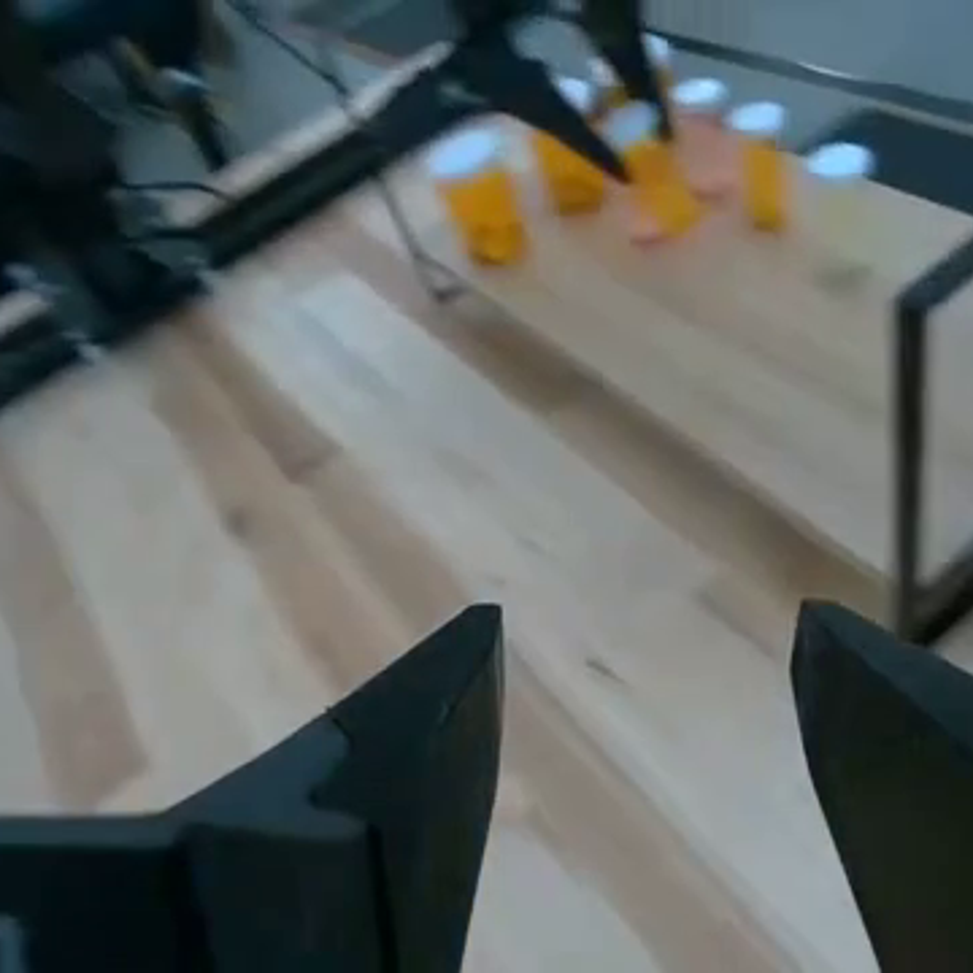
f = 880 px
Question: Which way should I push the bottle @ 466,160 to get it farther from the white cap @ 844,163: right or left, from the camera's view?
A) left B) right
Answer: A

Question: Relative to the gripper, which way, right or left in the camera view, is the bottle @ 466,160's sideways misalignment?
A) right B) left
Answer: B

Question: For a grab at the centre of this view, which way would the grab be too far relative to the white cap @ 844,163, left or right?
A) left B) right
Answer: A

